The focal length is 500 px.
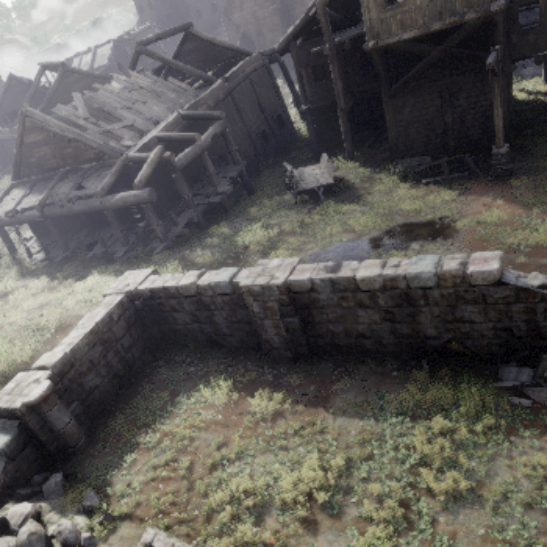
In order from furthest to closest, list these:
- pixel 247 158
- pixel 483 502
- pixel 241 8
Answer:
pixel 241 8
pixel 247 158
pixel 483 502

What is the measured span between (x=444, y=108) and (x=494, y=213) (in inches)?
314

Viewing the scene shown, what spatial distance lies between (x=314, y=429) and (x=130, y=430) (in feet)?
16.1

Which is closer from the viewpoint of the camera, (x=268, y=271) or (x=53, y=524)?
(x=53, y=524)

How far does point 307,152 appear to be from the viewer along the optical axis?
3135 centimetres

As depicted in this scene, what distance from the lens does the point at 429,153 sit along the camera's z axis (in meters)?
25.4

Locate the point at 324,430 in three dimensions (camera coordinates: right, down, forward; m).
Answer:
(1.11, 3.46, 10.59)

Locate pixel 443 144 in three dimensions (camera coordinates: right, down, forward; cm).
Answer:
(806, -595, 2502)

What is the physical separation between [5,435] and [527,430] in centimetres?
1137

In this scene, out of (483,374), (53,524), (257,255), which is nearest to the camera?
(53,524)

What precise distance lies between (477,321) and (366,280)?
8.45ft

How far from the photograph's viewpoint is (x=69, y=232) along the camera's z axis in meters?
28.0

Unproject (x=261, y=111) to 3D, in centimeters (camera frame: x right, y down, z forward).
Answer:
(-76, -987, 3294)

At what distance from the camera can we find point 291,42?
1071 inches

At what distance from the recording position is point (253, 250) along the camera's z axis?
20.5 metres

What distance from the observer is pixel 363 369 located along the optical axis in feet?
40.6

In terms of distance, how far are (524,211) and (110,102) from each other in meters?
20.3

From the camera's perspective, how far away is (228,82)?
99.5ft

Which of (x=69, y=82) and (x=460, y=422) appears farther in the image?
(x=69, y=82)

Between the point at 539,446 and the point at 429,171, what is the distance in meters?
16.5

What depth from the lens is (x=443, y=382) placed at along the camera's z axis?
11337 mm

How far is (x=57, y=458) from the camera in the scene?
11.9 meters

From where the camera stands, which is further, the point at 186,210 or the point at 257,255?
the point at 186,210
